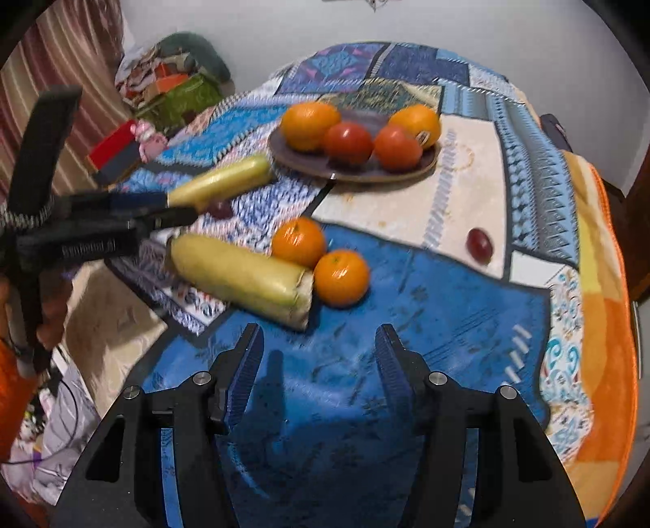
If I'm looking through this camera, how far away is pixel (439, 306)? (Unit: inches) 5.7 inches
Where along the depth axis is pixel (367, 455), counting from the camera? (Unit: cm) 9.1 centimetres
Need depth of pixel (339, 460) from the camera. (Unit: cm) 9.0 centimetres
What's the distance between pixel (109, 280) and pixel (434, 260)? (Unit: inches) 10.8 inches
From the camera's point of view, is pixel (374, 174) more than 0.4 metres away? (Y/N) N
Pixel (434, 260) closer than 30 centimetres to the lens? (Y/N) Y
